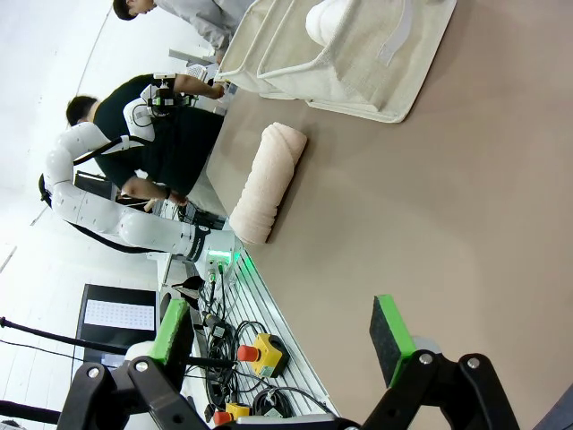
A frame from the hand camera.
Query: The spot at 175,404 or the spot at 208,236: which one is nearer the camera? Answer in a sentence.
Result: Of the spot at 175,404 and the spot at 208,236, the camera is closer to the spot at 175,404.
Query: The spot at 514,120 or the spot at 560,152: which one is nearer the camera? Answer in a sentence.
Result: Of the spot at 514,120 and the spot at 560,152, the camera is closer to the spot at 560,152.
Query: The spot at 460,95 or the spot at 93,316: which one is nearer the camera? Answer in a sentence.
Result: Of the spot at 460,95 and the spot at 93,316, the camera is closer to the spot at 460,95.
